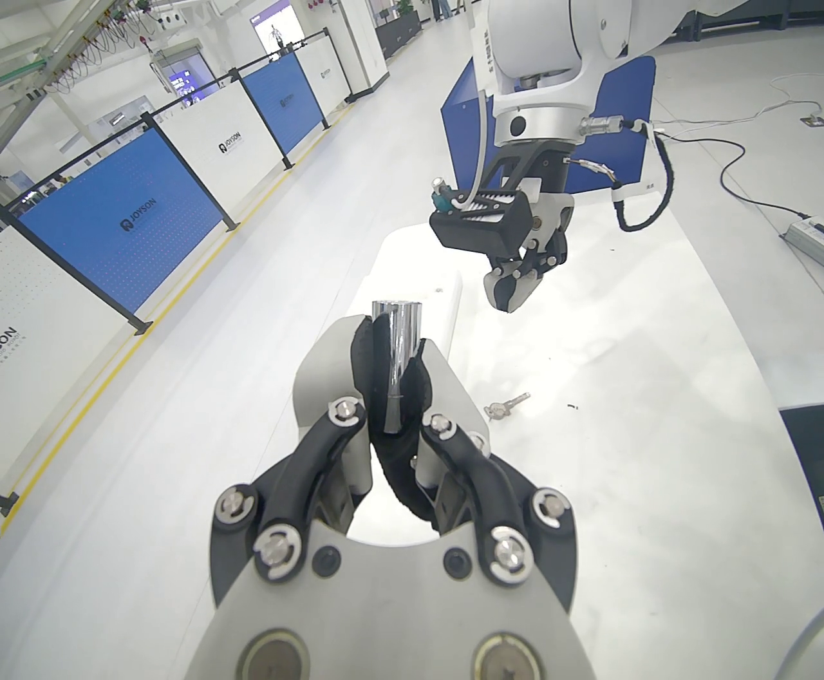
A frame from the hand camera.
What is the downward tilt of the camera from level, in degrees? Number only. 44
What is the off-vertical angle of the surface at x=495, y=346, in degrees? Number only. 90
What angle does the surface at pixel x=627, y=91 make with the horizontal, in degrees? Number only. 90
